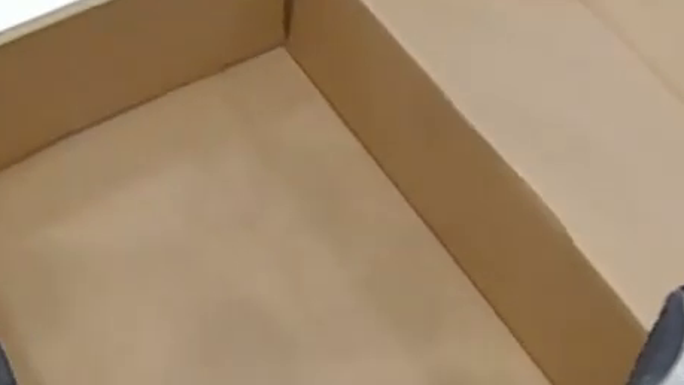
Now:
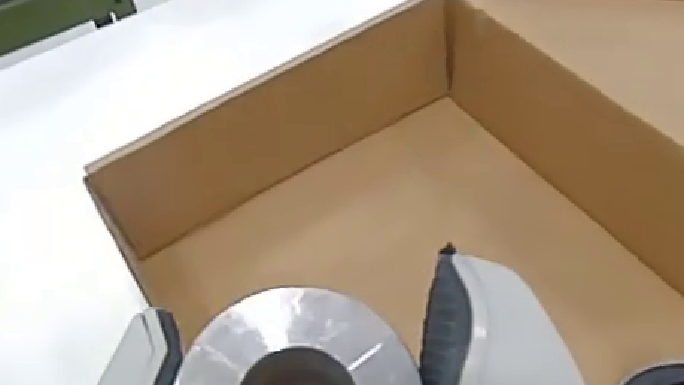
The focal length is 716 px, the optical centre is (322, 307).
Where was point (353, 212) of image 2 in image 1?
[165, 176]
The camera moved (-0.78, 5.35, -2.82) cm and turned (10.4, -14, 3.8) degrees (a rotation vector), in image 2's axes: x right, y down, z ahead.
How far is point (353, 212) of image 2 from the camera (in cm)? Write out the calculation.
Same point in image 1: (165, 176)
Lens distortion: small
With the camera's turn undone = (165, 176) rotated by (-10.4, 14, -3.8) degrees = (340, 314)
Parallax in y = 314 − 212 = 102 px
Pixels from centre = 314 − 307 = 7 px
Depth = (focal length × move down − pixels from centre × move ahead) ÷ parallax = (716 × 5.35 − 7 × (-2.82)) ÷ 102 = (3830.6 − (-19.74)) ÷ 102 = 3850.34 ÷ 102 = 37.7 cm
